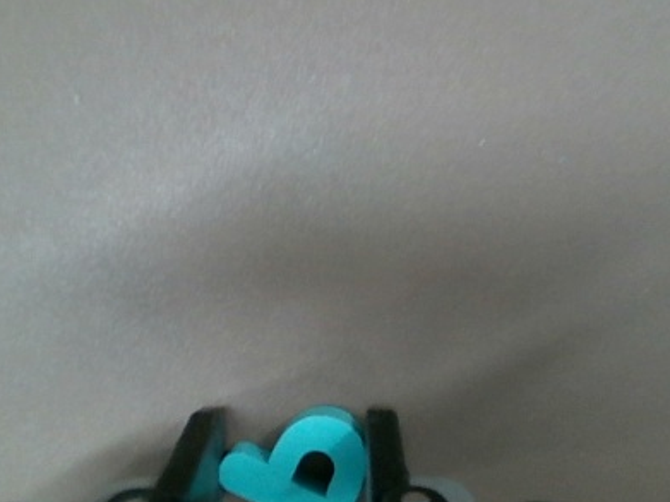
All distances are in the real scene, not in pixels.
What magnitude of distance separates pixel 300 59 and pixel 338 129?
1.9cm

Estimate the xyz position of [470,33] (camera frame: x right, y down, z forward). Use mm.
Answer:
(33, -54, 159)

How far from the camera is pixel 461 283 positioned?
6.37 inches

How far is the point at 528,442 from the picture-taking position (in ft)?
0.538

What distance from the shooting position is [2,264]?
0.157 metres

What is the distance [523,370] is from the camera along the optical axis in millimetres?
163

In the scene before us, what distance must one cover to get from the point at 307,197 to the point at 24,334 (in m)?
0.074

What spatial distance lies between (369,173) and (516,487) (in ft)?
0.274

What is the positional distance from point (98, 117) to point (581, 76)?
4.65 inches

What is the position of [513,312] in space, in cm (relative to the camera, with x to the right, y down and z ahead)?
(4.3, 1.5, 16.3)

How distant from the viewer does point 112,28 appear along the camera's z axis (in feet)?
0.511

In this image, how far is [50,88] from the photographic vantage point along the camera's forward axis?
156mm

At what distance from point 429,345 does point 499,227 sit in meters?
0.033

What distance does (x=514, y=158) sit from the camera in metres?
0.161

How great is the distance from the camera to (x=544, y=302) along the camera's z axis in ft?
0.534

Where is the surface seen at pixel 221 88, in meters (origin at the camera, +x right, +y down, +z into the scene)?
(-0.027, -0.039, 0.157)

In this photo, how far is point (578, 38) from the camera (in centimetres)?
16.0

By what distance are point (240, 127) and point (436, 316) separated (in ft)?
0.214
